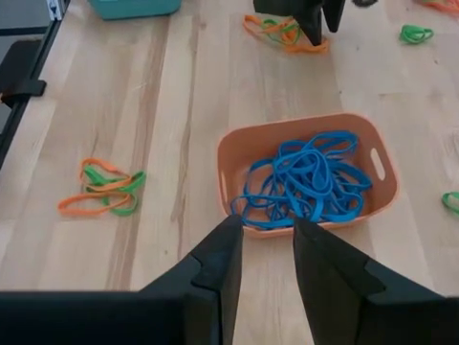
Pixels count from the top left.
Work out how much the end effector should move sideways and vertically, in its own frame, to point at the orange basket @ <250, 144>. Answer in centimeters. left 0.3 / down 2.8
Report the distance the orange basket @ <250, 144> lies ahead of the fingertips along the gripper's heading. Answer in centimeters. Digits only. 21.4
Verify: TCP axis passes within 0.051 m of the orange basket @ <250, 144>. yes
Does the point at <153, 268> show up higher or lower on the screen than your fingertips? lower
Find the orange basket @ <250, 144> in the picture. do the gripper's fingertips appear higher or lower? lower
